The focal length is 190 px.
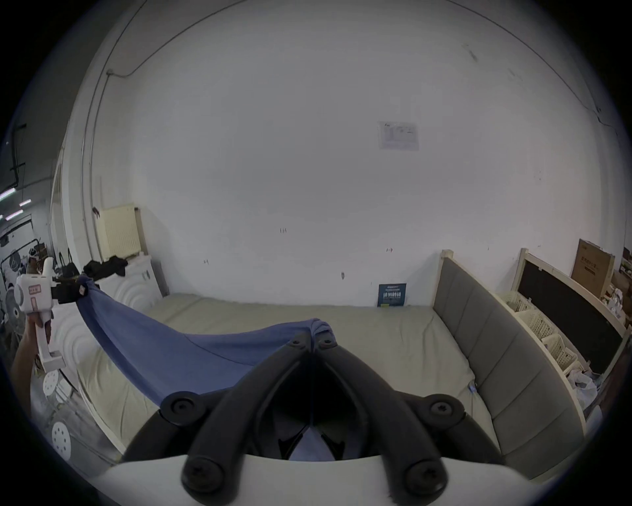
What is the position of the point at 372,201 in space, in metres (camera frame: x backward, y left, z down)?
(-0.947, -0.300, -0.278)

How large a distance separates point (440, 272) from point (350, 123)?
3.196 feet

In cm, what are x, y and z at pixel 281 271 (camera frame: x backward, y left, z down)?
(-115.3, 21.5, 11.5)

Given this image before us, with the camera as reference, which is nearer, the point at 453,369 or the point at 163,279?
the point at 453,369

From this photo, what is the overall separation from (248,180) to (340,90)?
29.41 inches

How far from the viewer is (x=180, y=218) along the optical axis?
1.163 meters

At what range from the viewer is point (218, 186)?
104.4cm

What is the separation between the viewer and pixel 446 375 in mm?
500

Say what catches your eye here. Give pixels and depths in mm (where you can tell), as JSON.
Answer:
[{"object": "grey headboard", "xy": [495, 342]}, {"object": "bed", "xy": [377, 328], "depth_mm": 877}]

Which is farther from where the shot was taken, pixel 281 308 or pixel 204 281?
pixel 204 281

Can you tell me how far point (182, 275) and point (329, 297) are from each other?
1.230 meters

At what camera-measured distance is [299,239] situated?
3.527ft

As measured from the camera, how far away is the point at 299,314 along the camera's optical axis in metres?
1.059

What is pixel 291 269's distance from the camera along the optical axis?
1.140m

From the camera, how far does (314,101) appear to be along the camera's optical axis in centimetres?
80.8

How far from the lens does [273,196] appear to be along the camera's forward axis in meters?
1.016

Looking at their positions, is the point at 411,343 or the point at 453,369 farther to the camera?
the point at 411,343

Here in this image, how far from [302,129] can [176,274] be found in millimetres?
1514
